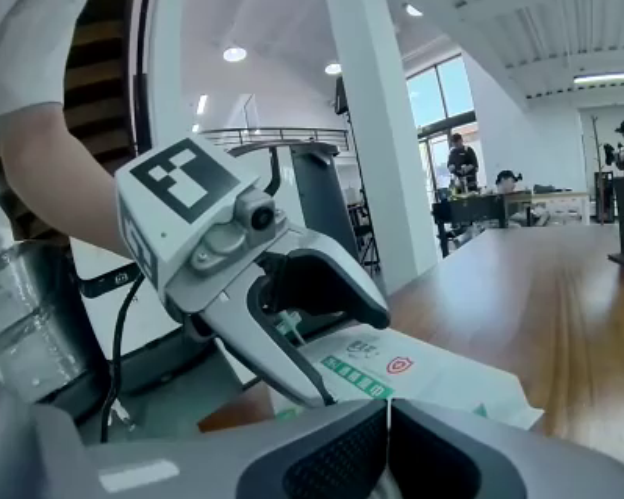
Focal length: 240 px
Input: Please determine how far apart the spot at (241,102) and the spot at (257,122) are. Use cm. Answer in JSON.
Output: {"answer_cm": 68.5}
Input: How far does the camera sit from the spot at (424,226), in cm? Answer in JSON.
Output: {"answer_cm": 107.2}
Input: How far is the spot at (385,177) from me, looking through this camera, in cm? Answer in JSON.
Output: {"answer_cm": 106.0}
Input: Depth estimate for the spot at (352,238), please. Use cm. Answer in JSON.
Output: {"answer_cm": 138.1}
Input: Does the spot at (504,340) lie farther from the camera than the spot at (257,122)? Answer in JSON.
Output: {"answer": false}
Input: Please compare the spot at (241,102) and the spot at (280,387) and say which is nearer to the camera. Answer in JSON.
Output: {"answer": "spot at (280,387)"}
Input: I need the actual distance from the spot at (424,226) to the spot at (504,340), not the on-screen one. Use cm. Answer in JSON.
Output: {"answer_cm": 99.1}
